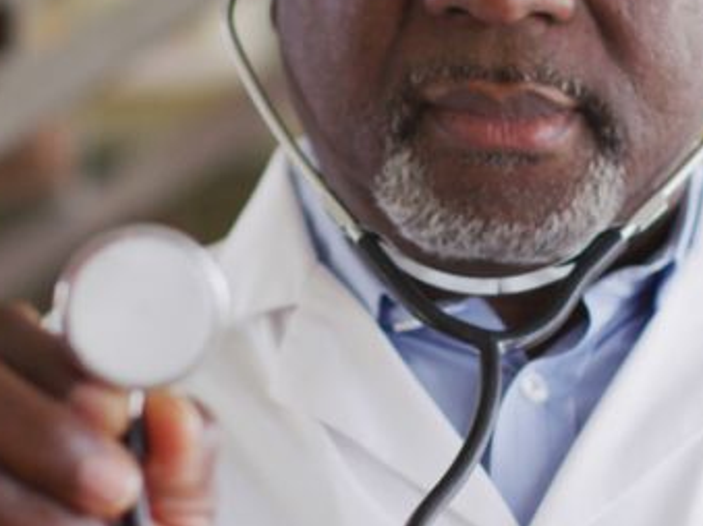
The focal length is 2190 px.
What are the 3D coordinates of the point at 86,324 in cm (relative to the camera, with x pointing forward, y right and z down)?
(57, -7, 2)

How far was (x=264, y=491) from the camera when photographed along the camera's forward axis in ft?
3.49

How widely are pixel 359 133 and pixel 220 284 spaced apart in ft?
1.45

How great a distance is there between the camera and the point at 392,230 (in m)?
1.02

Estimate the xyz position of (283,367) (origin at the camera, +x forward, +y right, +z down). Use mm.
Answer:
(1091, -34, 52)

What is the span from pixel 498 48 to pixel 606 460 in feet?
0.71

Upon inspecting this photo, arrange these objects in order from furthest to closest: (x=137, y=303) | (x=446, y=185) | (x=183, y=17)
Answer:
1. (x=183, y=17)
2. (x=446, y=185)
3. (x=137, y=303)

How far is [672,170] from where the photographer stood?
1031 mm

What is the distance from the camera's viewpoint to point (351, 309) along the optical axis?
3.60ft

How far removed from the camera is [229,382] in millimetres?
1105

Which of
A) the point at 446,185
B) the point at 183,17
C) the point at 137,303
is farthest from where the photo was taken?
the point at 183,17

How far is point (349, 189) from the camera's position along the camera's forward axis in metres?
1.03

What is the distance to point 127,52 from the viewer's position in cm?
197

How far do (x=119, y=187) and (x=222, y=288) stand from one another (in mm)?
2714

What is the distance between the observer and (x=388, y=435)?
1.06 meters

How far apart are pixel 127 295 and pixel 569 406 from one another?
577mm

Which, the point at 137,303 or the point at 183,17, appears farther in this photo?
the point at 183,17

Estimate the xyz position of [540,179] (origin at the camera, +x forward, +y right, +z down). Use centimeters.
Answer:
(99, 9, -4)

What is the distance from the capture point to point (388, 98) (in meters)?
1.00

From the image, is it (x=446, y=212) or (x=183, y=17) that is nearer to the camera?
(x=446, y=212)

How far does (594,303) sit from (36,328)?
0.58m

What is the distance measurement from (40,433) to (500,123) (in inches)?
17.7
